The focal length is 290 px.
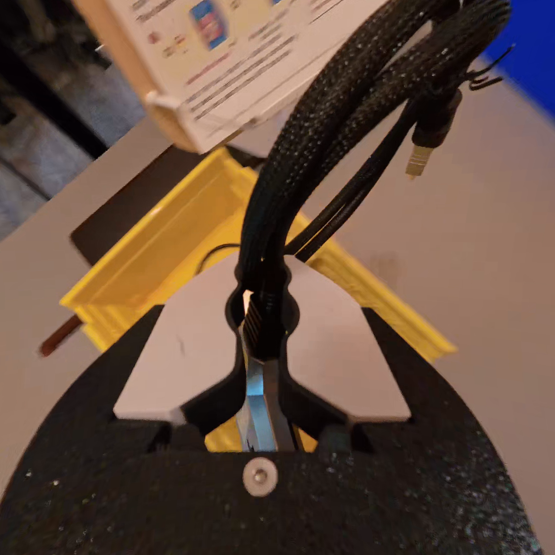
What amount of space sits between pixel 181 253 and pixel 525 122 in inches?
18.16

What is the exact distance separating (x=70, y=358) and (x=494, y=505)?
43.0 cm

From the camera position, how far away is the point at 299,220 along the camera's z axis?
268 millimetres

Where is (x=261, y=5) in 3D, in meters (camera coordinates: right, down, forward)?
(-0.015, -0.220, 0.233)

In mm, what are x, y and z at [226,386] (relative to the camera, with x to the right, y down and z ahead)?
(-13, 26, 68)

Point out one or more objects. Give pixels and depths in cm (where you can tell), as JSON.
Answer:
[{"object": "silver HDMI switch", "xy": [262, 405], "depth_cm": 14.4}, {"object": "free plug", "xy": [419, 158], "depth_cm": 13.2}, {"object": "thinner black cable", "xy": [356, 198]}, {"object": "yellow bin", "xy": [158, 254], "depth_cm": 31.6}, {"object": "wooden stand", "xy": [227, 37], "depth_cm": 23.4}]

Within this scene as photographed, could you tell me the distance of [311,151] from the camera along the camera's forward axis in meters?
0.08

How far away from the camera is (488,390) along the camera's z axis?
0.33 meters

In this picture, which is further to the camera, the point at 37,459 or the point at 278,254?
the point at 278,254

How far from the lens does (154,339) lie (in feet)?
0.26

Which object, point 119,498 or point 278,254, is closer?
point 119,498

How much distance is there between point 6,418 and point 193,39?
0.47m

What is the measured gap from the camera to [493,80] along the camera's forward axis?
380mm

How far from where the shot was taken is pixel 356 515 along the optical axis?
0.147 ft

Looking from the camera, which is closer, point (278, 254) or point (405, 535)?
point (405, 535)

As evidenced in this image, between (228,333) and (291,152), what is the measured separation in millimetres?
53

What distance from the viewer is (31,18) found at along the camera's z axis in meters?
1.25

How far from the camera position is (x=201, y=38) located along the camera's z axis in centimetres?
22.6
